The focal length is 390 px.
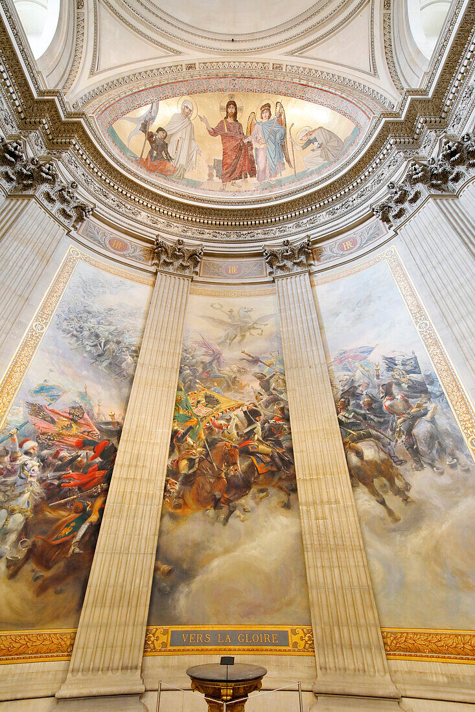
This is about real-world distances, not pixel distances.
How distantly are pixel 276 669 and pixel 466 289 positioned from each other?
7.18 m

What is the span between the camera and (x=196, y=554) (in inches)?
270

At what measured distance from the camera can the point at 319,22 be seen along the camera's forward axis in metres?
12.3

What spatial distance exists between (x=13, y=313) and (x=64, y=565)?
4.57m

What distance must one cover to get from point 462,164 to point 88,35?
10.8 metres

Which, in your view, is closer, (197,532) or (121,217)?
(197,532)

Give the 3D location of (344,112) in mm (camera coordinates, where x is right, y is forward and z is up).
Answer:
(3458, 12516, 7891)

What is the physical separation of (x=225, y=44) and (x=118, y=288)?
9.65 meters

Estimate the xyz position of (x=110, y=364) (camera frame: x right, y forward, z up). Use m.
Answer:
(-2.84, 8.65, -0.20)

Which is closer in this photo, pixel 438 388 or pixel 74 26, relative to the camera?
pixel 438 388

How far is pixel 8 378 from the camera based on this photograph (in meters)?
6.93

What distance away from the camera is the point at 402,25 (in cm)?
1075

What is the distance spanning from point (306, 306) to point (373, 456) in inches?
168

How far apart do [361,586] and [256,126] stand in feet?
46.8

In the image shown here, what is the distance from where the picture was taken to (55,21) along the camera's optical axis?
10289 mm

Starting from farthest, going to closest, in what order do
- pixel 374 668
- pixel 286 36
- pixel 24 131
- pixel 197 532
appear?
pixel 286 36, pixel 24 131, pixel 197 532, pixel 374 668

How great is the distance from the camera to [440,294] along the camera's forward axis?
25.2 ft

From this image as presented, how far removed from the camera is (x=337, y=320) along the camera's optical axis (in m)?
9.55

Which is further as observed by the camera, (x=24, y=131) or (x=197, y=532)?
(x=24, y=131)

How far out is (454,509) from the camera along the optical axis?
20.2 feet

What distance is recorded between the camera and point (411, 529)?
6.36 metres

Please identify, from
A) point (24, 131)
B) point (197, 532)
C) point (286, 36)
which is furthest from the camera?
point (286, 36)

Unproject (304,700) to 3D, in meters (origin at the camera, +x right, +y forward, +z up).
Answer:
(0.96, 5.50, -4.90)
